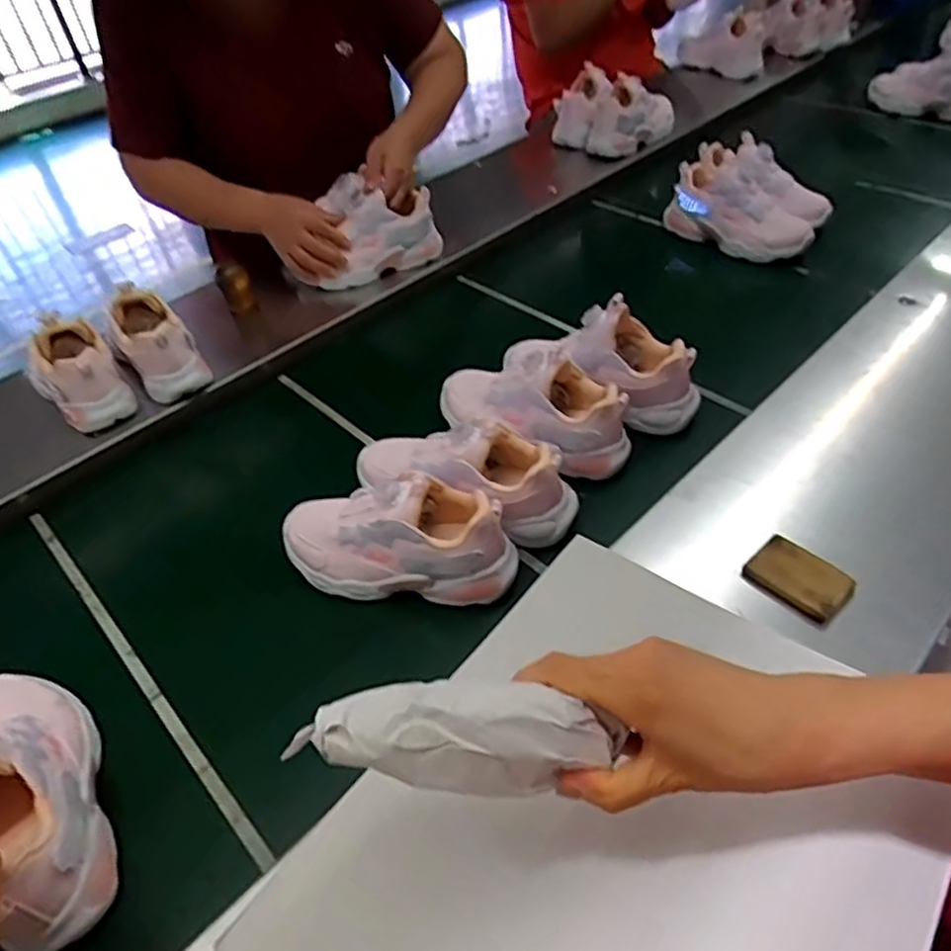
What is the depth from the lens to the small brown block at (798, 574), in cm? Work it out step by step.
Edge pixels: (756, 552), (844, 606)
Physical size across the line of sight: about 8.5 cm
Size in pixels = sqrt((844 - 756)^2 + (606 - 552)^2) = 103 px
Focal length: about 670 px
Depth = focal length * physical size / size in pixels = 670 * 8.5 / 103 = 55.3 cm
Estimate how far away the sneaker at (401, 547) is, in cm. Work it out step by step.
Edge pixels: (281, 534), (516, 548)
Physical size across the line of sight: about 20.9 cm
Size in pixels = sqrt((516 - 281)^2 + (548 - 534)^2) = 235 px
Depth = focal length * physical size / size in pixels = 670 * 20.9 / 235 = 59.6 cm
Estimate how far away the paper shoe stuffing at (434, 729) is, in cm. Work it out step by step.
Edge pixels: (297, 732), (624, 747)
Physical size across the line of sight: about 15.8 cm
Size in pixels = sqrt((624 - 297)^2 + (747 - 732)^2) = 327 px
Depth = focal length * physical size / size in pixels = 670 * 15.8 / 327 = 32.4 cm
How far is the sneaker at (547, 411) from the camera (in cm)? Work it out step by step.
Edge pixels: (446, 378), (629, 456)
Physical size across the line of sight: about 20.8 cm
Size in pixels = sqrt((629 - 446)^2 + (456 - 378)^2) = 199 px
Depth = focal length * physical size / size in pixels = 670 * 20.8 / 199 = 70.0 cm
